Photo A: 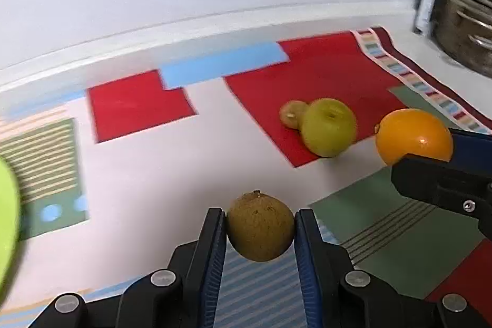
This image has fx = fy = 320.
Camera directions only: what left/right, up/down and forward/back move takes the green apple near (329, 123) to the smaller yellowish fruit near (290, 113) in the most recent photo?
2.7 centimeters to the left, 1.0 centimeters up, 4.3 centimeters forward

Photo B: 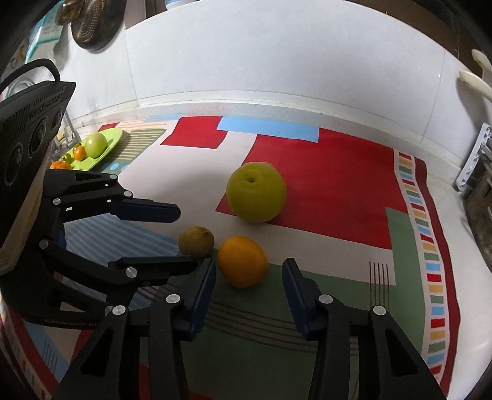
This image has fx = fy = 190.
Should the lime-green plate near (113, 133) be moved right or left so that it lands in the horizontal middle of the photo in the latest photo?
right

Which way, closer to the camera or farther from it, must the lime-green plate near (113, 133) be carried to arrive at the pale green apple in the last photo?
closer

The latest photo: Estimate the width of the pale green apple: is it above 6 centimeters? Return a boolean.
false

